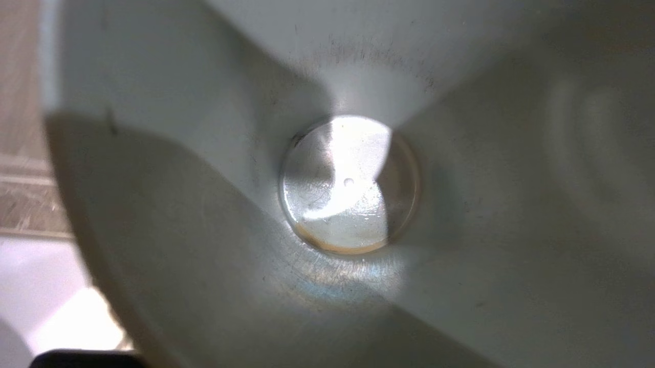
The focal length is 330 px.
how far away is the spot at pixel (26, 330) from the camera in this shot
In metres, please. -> It's about 0.423 metres away.
